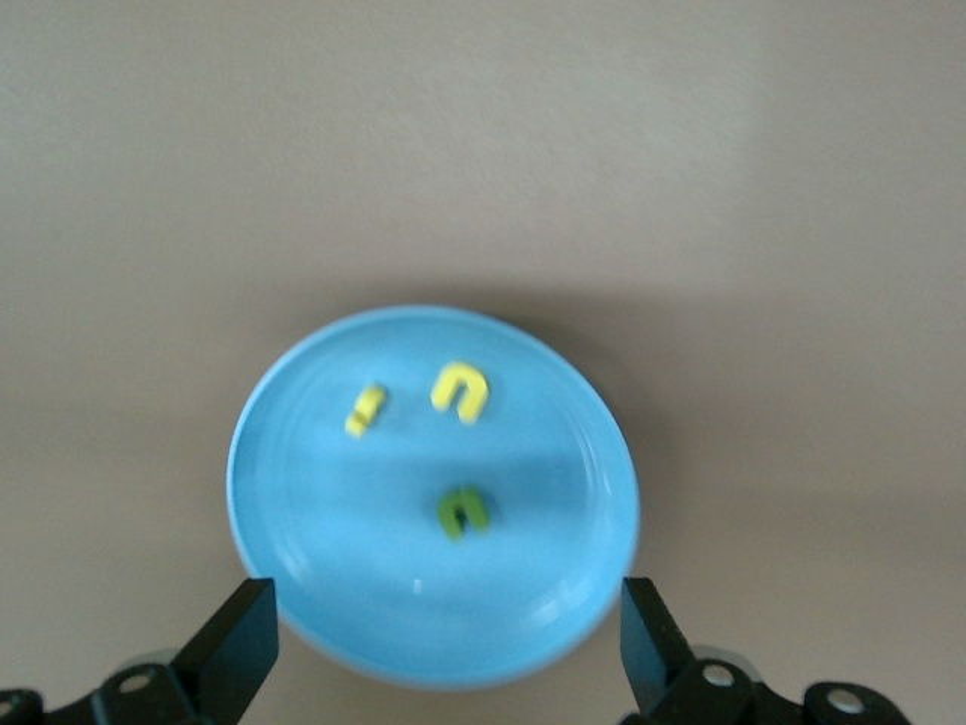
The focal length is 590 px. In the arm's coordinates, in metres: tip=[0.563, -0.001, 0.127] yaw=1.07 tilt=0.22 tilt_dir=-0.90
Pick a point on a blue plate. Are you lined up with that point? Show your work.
Blue plate: at (332, 559)
Going straight down, the gripper lands at: (487, 423)
Error right in the picture ≈ -0.084 m
Error up in the picture ≈ -0.076 m
Picture right, in the arm's axes = (cos(yaw), sin(yaw)) = (cos(1.07), sin(1.07)) = (0.480, 0.877)
Picture up, in the arm's axes = (-sin(yaw), cos(yaw)) = (-0.877, 0.480)
Move = error right × picture right + error up × picture up = -0.084 × (0.480, 0.877) + (-0.076) × (-0.877, 0.480) = (0.026, -0.110) m
Target = tip + move = (0.563, -0.001) + (0.026, -0.110) = (0.589, -0.111) m
Length of the move = √(0.026² + (-0.110)²) = 0.113 m
Lined up (within 0.02 m)? 0.113 ≥ 0.02, so no
